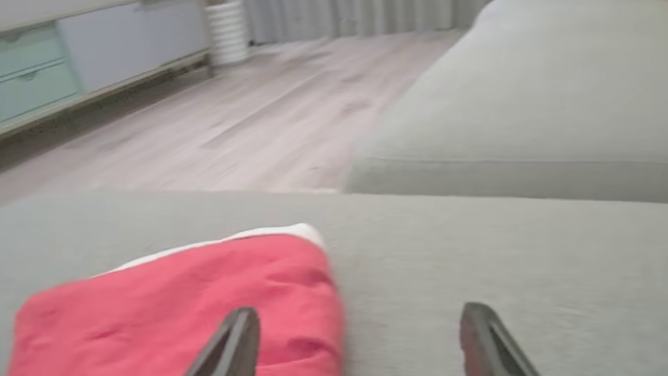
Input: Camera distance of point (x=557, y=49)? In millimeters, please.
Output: 926 mm.
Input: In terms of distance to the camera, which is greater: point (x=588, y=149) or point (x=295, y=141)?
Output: Point (x=295, y=141).
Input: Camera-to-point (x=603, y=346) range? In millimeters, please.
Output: 229 mm.
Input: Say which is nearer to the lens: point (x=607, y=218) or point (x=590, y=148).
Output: Point (x=607, y=218).
